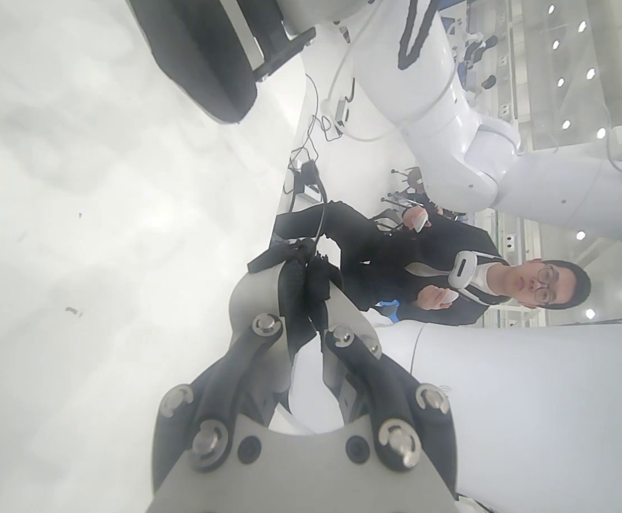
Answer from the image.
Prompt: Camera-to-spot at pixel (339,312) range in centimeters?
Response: 10.3 cm

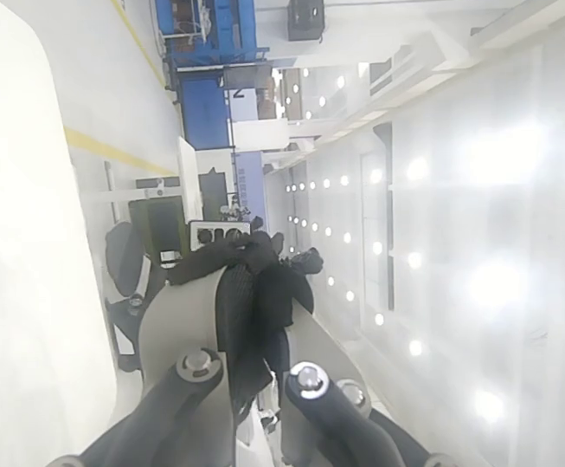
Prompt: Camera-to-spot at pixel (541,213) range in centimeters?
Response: 524.4 cm

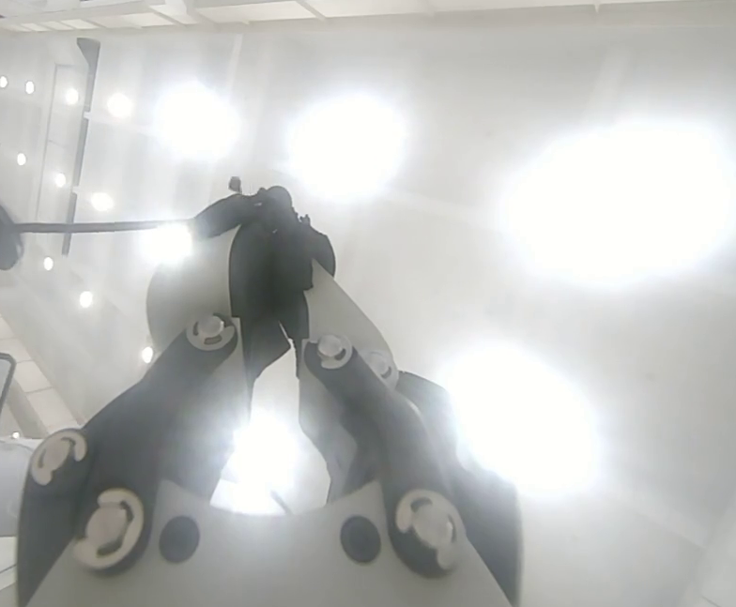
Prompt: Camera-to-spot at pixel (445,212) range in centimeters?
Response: 440.3 cm

